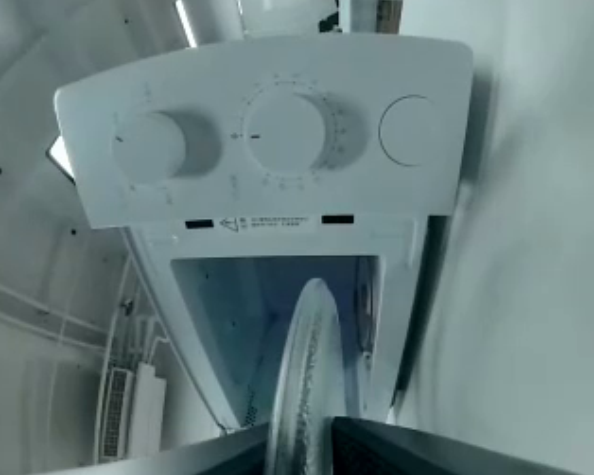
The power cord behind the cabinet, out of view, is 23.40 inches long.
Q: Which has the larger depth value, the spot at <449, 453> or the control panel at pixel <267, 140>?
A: control panel at pixel <267, 140>
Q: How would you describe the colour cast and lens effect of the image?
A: Cool bluish-green tint with wide-angle distortion
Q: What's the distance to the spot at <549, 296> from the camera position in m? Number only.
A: 0.088
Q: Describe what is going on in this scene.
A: A gripper holds a clear, round plate edge-on in front of the open cavity of a white appliance that looks like a microwave. The appliance has a panel with round dials and a round button. Pale walls and a few bright lights are visible around it.
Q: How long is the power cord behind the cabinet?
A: 23.40 inches
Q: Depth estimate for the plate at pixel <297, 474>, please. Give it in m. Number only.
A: 0.067
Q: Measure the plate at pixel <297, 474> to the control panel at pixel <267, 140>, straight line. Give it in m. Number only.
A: 0.132
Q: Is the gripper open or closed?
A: Closed on an object
